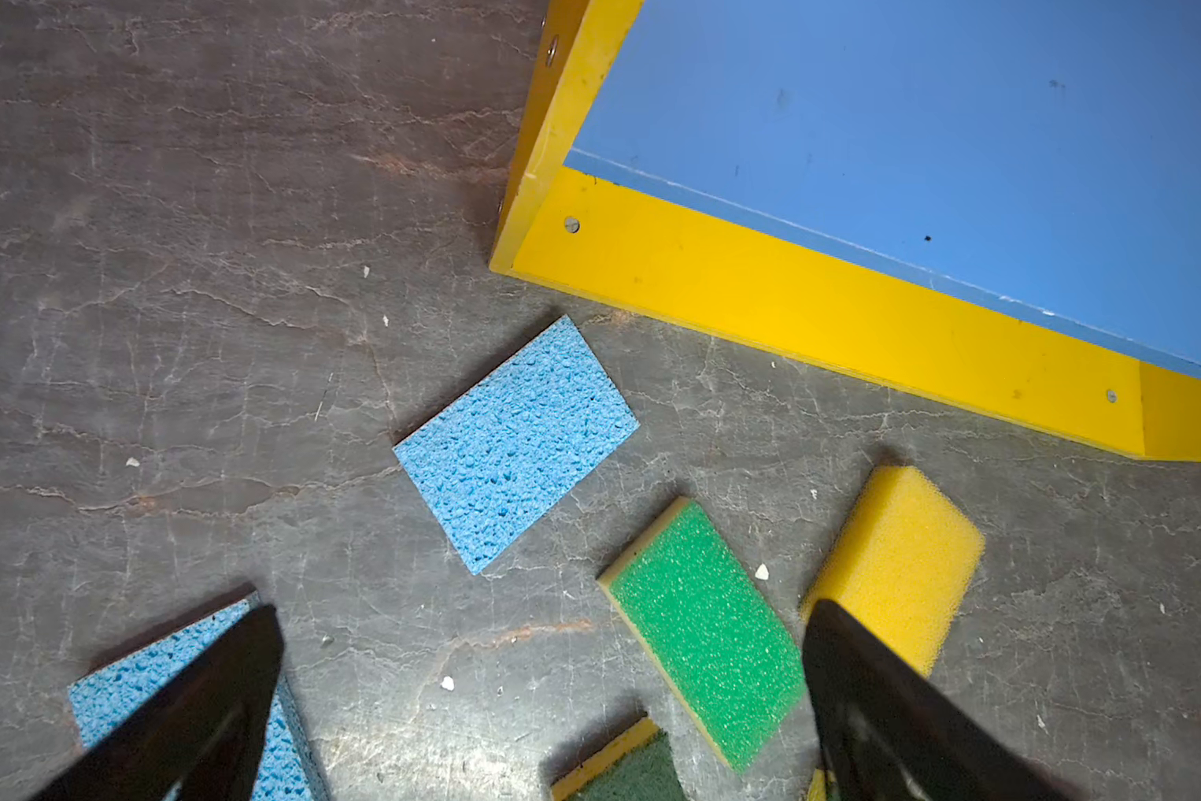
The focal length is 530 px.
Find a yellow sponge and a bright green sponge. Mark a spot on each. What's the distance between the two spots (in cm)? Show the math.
Yellow sponge: pixel (902, 561), depth ≈ 31.6 cm
Bright green sponge: pixel (718, 640), depth ≈ 28.9 cm
Difference in the image plane ≈ 12.2 cm
Depth difference = 31.6 − 28.9 = 2.7 cm
Distance = √(difference in the image plane² + depth difference²) = √(12.2² + 2.7²) = 12.5 cm
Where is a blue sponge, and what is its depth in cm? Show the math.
Location: (497, 457)
Edge pixels: (433, 512), (607, 376)
Span in pixels = √((607 − 433)² + (512 − 376)²) = 221 px
Actual span ≈ 11.9 cm
Depth = focal length × actual span ÷ span in pixels = 530 × 11.9 ÷ 221 = 28.5 cm
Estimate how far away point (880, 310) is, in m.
0.363
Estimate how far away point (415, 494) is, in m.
0.290
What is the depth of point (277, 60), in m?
0.316
